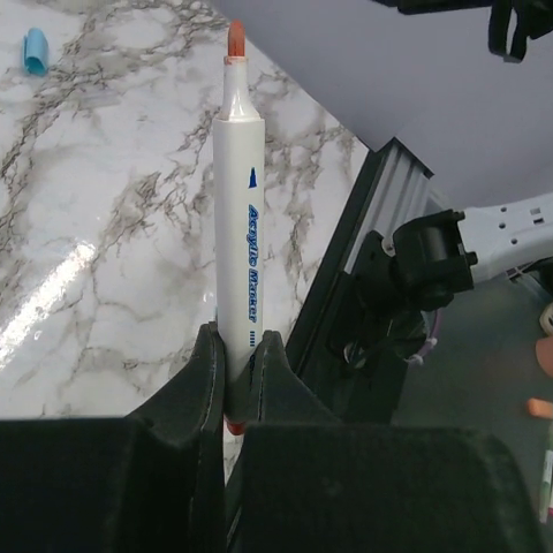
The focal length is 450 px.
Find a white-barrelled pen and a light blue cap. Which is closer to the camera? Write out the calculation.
White-barrelled pen: pixel (236, 126), depth ≈ 10.1 cm
Light blue cap: pixel (35, 40), depth ≈ 42.2 cm
Comparison: 10.1 < 42.2
Closer to the camera: white-barrelled pen
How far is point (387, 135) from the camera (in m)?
0.727
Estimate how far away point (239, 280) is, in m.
0.116
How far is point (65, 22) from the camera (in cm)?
47.5
